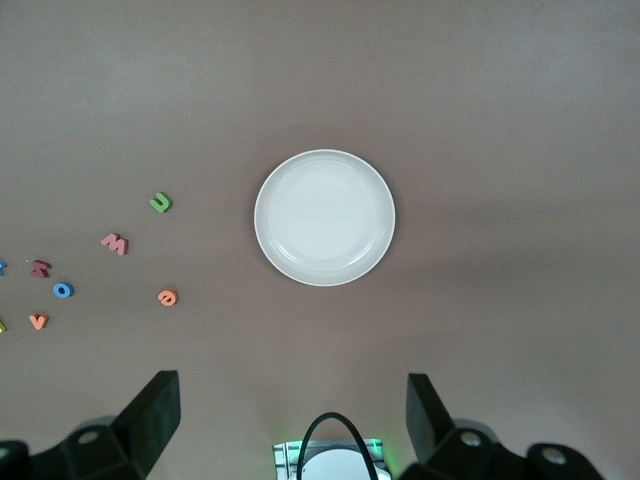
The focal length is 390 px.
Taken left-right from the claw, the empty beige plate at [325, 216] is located 1.9 centimeters right.
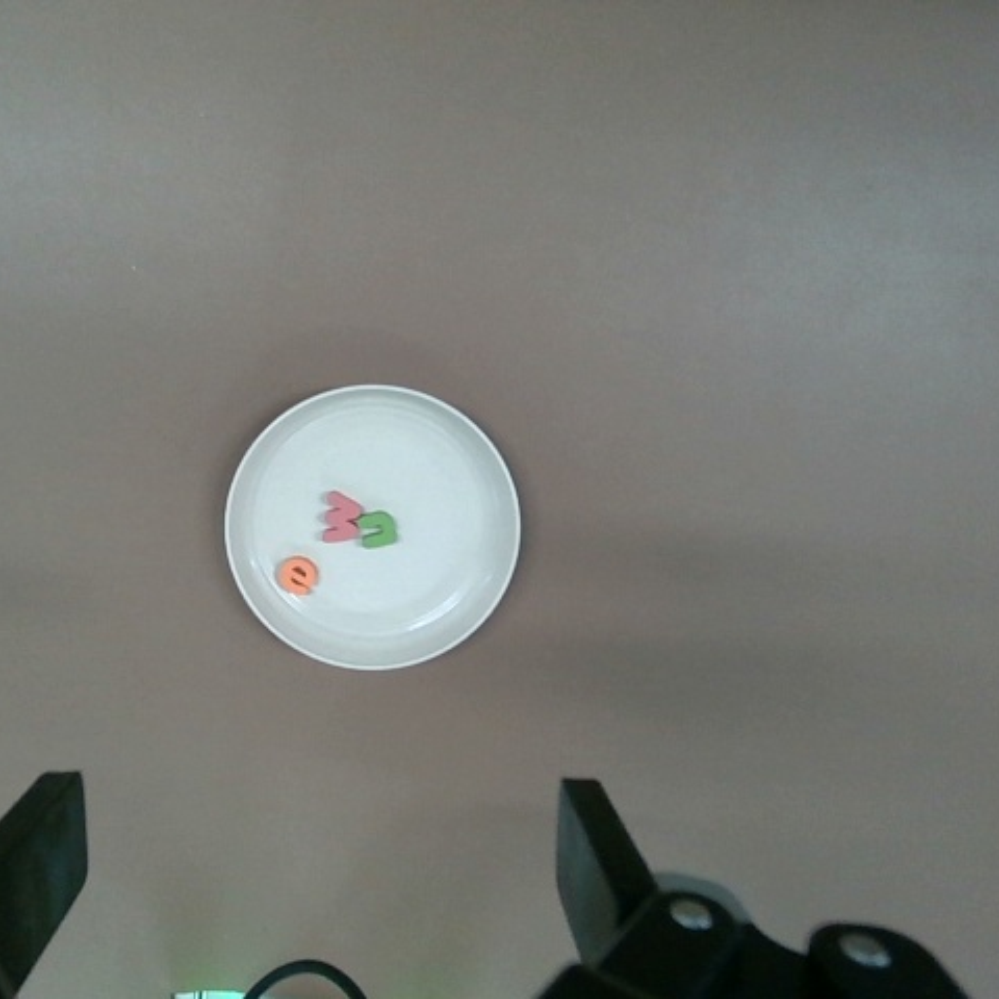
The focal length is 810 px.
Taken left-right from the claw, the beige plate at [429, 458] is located 4.7 centimeters right.
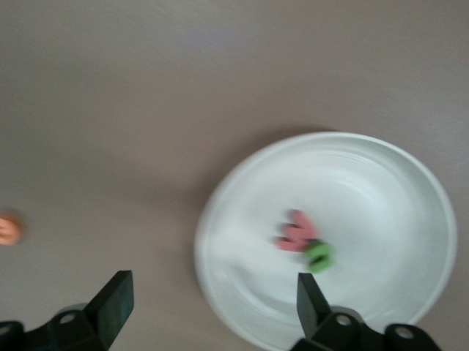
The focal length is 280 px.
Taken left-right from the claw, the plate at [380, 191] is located 12.6 centimeters right.
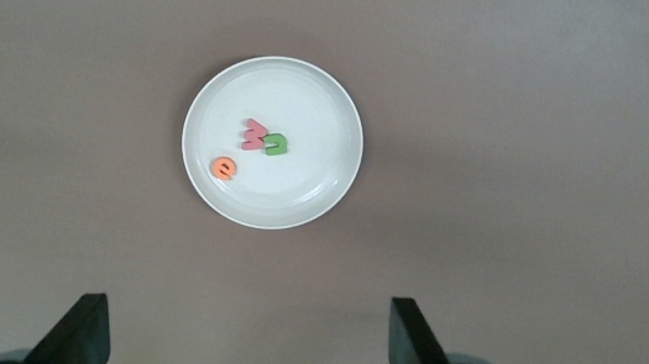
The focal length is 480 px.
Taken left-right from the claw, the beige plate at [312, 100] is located 4.4 centimeters right.
